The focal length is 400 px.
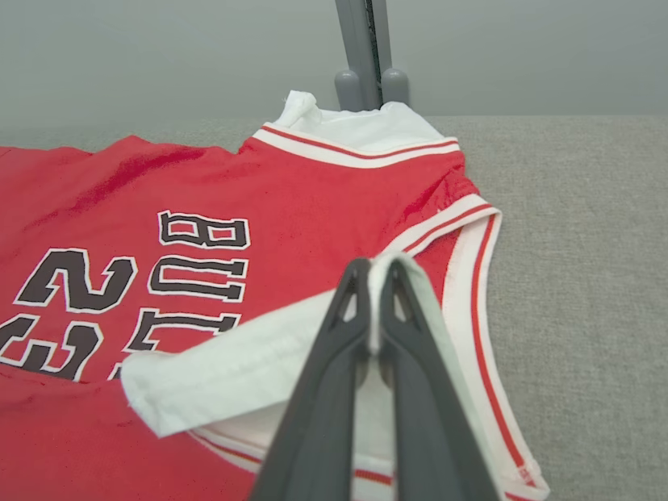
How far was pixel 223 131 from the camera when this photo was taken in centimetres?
36.0

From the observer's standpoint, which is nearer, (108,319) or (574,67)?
(108,319)

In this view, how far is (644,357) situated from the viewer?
0.543ft

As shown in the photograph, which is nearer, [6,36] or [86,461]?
[86,461]

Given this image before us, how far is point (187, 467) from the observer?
7.14 inches

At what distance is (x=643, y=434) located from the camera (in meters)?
0.150

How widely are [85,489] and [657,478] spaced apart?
0.245 meters

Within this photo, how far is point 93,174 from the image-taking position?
12.31 inches

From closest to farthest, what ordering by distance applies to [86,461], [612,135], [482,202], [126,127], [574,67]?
[86,461], [482,202], [612,135], [126,127], [574,67]

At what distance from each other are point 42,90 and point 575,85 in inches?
35.28

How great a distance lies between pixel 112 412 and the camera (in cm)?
20.2

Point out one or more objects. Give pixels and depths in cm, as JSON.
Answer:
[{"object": "garment", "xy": [106, 204], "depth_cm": 30.3}]

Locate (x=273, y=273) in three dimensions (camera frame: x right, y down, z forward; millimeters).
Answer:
(-35, 13, 234)

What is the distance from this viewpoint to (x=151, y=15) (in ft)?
1.891

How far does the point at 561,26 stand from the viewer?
0.442m

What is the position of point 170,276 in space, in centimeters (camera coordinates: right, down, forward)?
(-9.7, 1.5, 24.8)

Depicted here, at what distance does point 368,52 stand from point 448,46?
11.1cm

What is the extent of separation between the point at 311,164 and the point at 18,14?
2.132 ft
